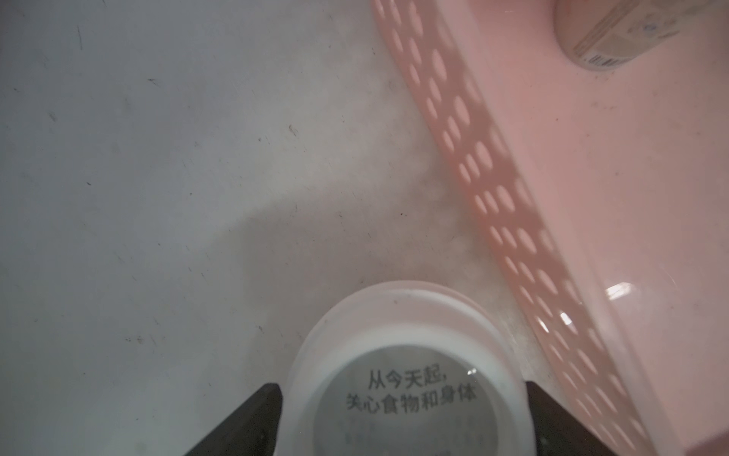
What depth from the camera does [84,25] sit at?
133 mm

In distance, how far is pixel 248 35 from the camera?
0.431ft

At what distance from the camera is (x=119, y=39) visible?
133mm

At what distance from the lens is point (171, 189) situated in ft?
0.45

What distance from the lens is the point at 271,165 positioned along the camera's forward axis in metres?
0.14

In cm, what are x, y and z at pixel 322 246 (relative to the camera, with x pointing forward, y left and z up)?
(13.7, 3.1, -0.3)

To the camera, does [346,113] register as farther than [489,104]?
Yes

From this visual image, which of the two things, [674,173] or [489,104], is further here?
[674,173]

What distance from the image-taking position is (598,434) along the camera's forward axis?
0.12m

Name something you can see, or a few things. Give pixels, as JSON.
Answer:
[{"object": "yogurt cup", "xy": [402, 355]}]

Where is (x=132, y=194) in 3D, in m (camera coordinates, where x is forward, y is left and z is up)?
(0.137, 0.134, 0.023)

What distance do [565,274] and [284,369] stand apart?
140 mm

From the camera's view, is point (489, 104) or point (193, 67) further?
point (193, 67)

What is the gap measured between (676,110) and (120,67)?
28.6cm

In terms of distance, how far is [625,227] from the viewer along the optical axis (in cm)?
13.3

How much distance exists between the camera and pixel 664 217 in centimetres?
13.2

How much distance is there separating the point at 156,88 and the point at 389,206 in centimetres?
13.6

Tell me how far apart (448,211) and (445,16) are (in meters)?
0.08
